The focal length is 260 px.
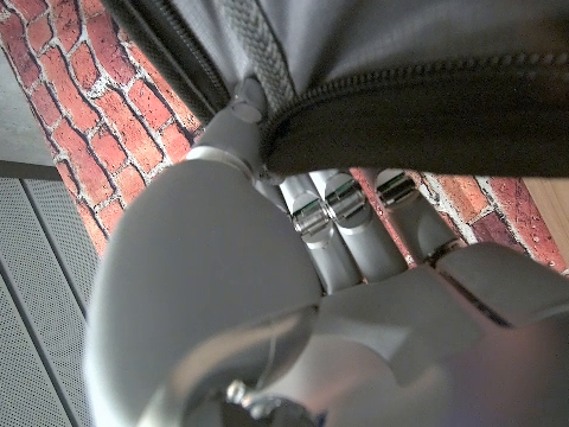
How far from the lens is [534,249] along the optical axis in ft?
1.34

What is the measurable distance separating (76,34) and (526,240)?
0.95m

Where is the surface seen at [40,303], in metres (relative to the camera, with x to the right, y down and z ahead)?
(-0.935, 0.322, 1.131)

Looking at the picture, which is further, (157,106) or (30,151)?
(30,151)

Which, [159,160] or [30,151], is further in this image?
[30,151]

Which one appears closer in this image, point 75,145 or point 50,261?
point 75,145

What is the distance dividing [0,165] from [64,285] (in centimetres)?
53.2

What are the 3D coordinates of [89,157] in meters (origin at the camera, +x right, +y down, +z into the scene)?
(-0.418, -0.111, 0.628)

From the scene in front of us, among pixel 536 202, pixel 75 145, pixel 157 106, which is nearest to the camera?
pixel 536 202

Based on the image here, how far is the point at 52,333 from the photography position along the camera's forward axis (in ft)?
3.66

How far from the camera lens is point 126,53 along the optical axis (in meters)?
0.56

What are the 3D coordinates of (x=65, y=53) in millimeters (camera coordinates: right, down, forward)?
(-451, -305, 615)

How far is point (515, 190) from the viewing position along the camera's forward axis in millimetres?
417

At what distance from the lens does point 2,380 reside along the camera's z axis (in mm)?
947

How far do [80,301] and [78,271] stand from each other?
135 millimetres

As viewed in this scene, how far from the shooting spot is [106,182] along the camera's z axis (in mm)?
621

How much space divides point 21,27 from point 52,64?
0.12 m

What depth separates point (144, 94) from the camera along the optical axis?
1.879ft

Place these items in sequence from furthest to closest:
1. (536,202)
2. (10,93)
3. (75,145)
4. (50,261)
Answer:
(50,261) → (10,93) → (75,145) → (536,202)

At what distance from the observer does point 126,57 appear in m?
0.56

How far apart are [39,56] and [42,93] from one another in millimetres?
71

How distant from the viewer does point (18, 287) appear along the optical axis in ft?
3.61

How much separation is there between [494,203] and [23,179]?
1.76 m
